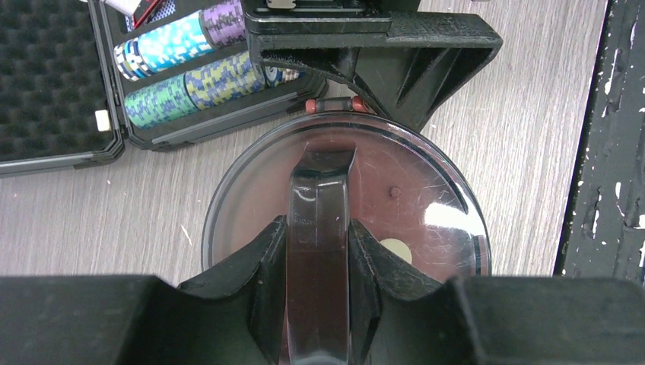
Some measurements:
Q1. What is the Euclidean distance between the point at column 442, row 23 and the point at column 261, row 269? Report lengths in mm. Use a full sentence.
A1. In the real scene, the point at column 442, row 23 and the point at column 261, row 269 are separated by 114 millimeters, point to point.

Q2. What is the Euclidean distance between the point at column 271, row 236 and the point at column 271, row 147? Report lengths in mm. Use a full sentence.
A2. In the real scene, the point at column 271, row 236 and the point at column 271, row 147 are separated by 62 millimeters, point to point.

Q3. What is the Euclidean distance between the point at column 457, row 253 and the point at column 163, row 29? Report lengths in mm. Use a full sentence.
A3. In the real scene, the point at column 457, row 253 and the point at column 163, row 29 are separated by 315 millimeters, point to point.

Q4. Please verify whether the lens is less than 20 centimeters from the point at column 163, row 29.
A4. no

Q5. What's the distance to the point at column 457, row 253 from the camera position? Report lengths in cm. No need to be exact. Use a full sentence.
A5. Looking through the camera, the point at column 457, row 253 is about 16 centimeters away.

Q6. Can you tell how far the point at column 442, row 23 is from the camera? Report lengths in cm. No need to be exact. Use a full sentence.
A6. From the viewpoint of this photo, the point at column 442, row 23 is 13 centimeters away.

